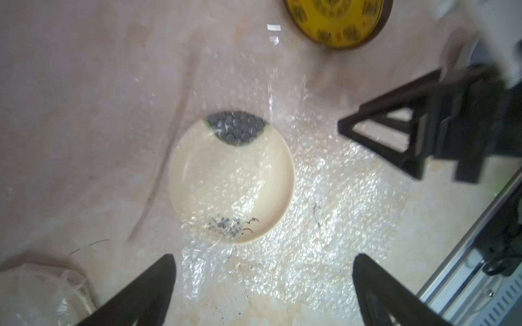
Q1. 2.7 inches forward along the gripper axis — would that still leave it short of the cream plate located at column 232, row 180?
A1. Yes

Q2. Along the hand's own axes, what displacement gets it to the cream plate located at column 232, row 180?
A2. Left by 1.6 inches, down by 1.6 inches, forward by 5.5 inches

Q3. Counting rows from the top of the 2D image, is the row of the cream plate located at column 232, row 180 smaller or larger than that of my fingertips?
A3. Smaller

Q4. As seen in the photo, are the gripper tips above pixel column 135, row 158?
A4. No

